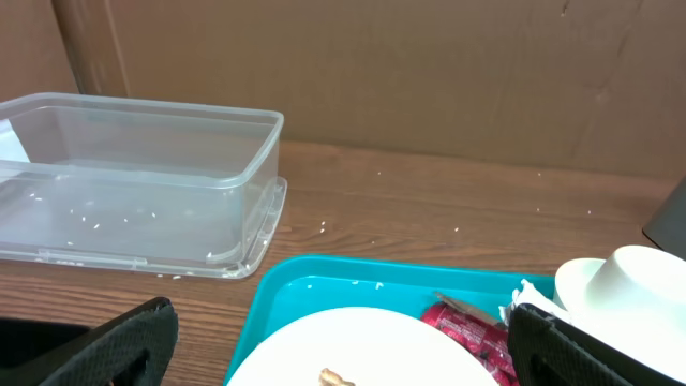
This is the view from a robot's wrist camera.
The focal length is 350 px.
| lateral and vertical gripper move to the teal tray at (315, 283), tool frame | Left 2.6 cm, down 14.9 cm. |
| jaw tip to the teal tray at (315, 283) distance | 24.1 cm. |
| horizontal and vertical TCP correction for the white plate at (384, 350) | Right 3.1 cm, down 14.6 cm. |
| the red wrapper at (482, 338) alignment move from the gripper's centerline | Right 10.9 cm, down 14.8 cm. |
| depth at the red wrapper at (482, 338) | 27.1 cm. |
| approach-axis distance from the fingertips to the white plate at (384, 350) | 11.1 cm. |
